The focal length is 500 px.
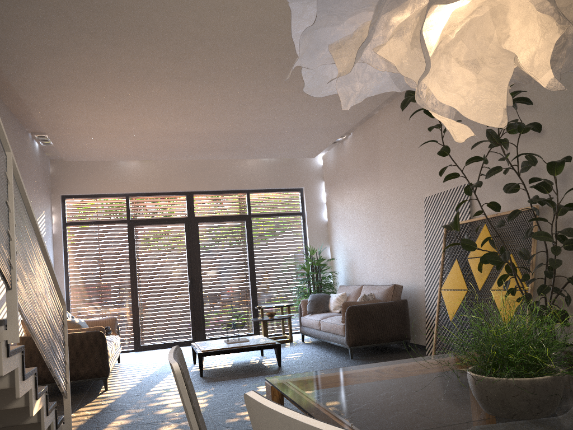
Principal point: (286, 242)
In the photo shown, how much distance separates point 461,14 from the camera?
1.25m

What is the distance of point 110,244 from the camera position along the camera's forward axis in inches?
359

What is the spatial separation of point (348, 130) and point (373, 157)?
902 mm

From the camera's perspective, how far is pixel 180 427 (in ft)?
12.9

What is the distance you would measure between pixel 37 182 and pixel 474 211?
6381mm

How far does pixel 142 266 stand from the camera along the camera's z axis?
924 centimetres

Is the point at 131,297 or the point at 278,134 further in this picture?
the point at 131,297

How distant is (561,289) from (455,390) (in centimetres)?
292

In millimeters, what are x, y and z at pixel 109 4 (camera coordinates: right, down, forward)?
(-1427, -1917, 3991)

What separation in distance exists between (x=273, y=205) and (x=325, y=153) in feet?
4.82

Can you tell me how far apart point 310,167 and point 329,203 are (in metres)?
0.85

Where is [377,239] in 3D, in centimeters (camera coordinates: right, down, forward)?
(145, -4, 792)

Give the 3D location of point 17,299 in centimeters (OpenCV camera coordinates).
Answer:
(-139, 30, 256)

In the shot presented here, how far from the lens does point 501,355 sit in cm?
131

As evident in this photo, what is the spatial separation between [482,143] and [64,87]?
4.64m

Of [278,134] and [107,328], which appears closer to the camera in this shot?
[107,328]

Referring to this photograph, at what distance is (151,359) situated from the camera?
789cm

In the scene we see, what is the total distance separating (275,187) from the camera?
32.4 feet

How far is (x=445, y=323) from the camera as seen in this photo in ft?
18.5

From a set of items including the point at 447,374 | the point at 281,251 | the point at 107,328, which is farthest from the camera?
the point at 281,251

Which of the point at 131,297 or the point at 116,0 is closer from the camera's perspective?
the point at 116,0

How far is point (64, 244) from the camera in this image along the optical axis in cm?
885

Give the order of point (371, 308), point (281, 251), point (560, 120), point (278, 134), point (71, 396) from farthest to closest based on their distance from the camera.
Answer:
point (281, 251) → point (278, 134) → point (371, 308) → point (71, 396) → point (560, 120)
